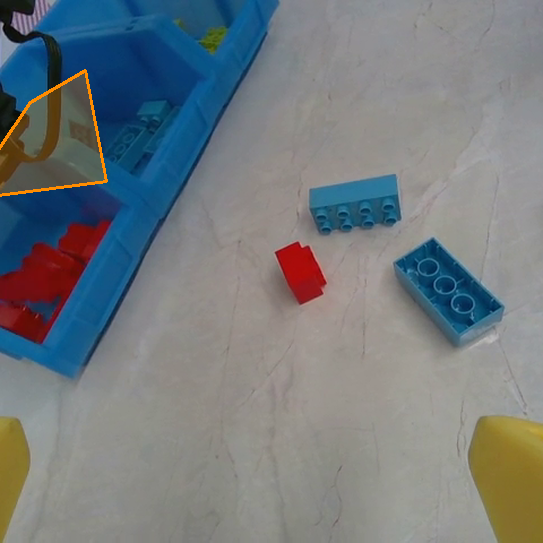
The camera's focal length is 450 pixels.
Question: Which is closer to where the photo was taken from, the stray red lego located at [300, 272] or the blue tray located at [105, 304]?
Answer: the stray red lego

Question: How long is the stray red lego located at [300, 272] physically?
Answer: 4.2 cm

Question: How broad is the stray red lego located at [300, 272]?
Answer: 2.5 cm

